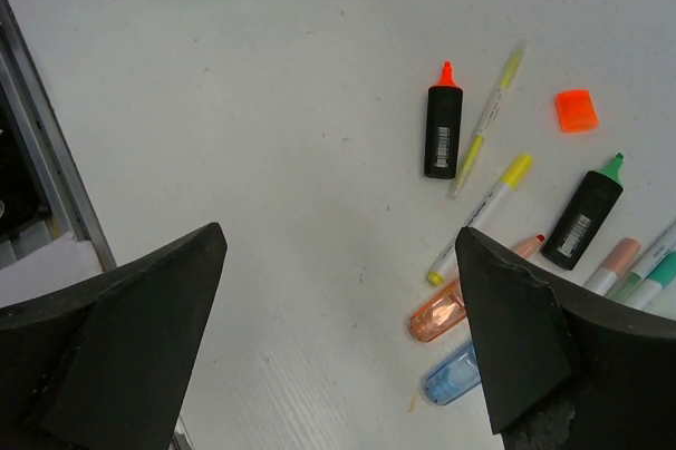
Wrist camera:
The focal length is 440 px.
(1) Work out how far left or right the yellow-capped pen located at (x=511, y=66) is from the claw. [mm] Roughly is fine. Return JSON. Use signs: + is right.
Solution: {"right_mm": 133}
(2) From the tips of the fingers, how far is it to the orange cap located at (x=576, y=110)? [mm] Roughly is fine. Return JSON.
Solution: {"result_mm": 271}
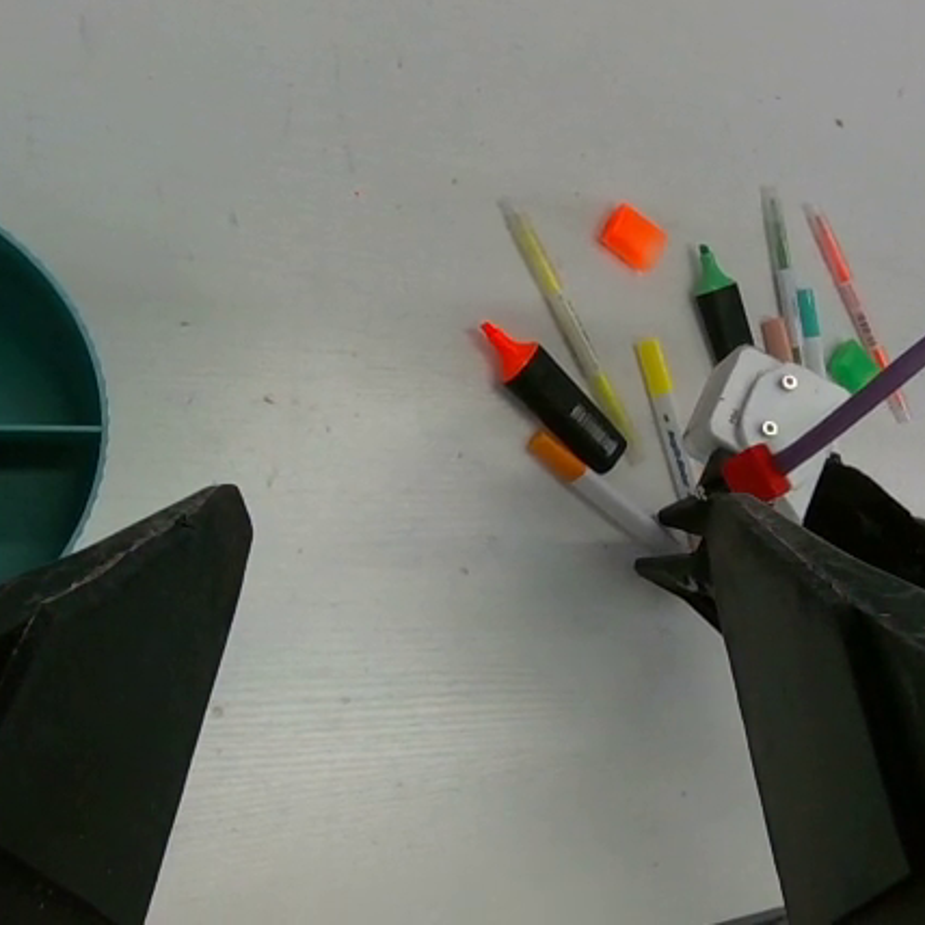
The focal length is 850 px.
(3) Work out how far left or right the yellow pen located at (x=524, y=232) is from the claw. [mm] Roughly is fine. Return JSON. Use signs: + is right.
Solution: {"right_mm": 13}
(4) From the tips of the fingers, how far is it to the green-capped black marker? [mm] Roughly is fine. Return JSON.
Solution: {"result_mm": 361}
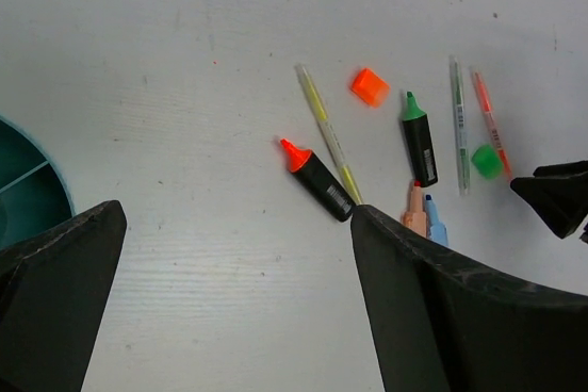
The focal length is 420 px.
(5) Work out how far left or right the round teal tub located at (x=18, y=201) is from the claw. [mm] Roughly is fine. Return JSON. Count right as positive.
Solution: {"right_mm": -133}
